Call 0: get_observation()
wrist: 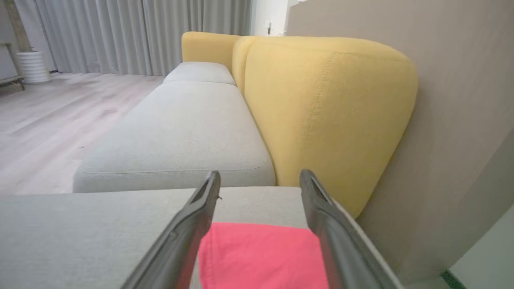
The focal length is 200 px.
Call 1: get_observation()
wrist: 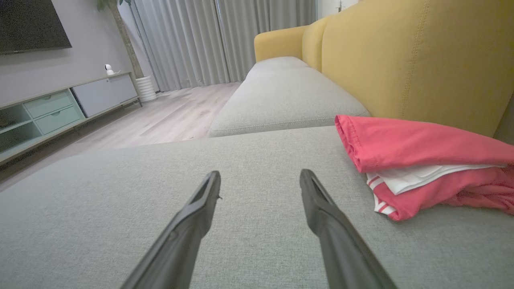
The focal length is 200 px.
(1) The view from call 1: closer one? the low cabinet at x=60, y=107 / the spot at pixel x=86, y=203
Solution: the spot at pixel x=86, y=203
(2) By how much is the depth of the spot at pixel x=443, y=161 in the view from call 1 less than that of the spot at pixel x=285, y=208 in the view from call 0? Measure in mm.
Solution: 192 mm
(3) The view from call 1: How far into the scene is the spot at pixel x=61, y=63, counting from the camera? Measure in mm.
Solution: 2046 mm
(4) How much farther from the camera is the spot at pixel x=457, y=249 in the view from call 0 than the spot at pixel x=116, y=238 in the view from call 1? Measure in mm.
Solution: 327 mm
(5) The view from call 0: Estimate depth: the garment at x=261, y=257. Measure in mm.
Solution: 233 mm
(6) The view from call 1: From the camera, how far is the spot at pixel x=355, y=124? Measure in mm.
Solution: 293 mm
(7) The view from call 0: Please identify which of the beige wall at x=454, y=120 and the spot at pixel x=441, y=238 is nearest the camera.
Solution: the beige wall at x=454, y=120
